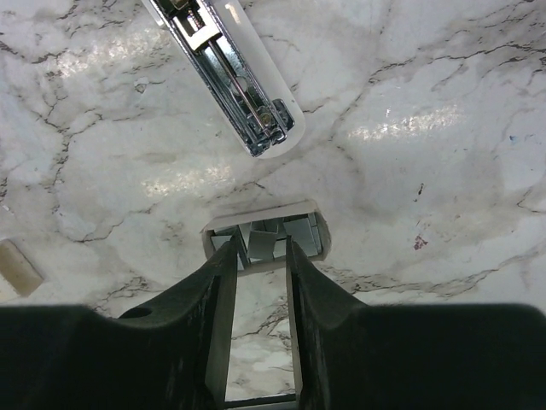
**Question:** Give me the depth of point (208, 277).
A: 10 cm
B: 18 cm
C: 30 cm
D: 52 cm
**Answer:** A

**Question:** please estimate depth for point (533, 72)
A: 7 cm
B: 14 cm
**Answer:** B

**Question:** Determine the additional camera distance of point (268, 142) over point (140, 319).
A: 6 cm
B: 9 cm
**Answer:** A

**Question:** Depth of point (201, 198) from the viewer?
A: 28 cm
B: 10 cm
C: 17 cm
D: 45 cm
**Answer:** C

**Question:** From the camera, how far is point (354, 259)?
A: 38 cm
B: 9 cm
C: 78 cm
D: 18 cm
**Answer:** D

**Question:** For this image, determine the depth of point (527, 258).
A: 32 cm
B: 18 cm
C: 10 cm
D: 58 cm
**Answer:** B

